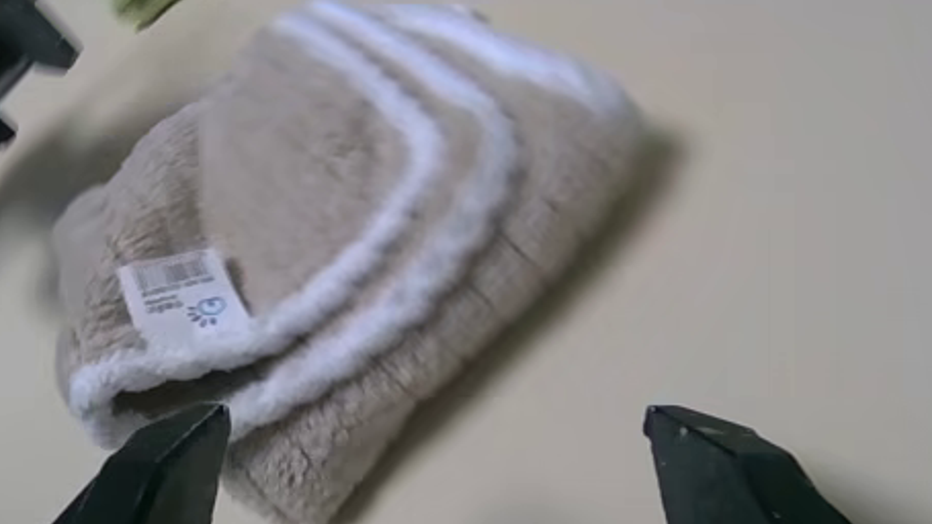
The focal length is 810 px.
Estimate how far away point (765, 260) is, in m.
0.164
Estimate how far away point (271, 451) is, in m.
0.191
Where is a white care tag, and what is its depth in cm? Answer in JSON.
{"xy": [183, 301], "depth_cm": 20.8}
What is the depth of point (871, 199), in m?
0.158
